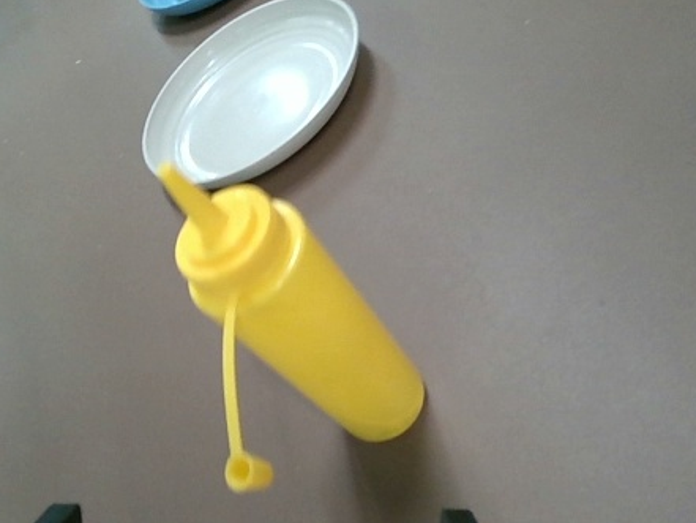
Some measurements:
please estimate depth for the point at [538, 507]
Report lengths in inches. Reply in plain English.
About 9.9 inches from the camera.
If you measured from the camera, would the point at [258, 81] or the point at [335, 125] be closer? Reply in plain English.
The point at [335, 125].
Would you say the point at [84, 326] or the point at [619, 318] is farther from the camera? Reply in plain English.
Farther: the point at [84, 326]
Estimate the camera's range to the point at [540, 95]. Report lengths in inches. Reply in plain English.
That's 14.9 inches.
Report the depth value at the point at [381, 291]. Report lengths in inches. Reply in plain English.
13.7 inches, roughly.
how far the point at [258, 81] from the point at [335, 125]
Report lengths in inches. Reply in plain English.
roughly 4.2 inches
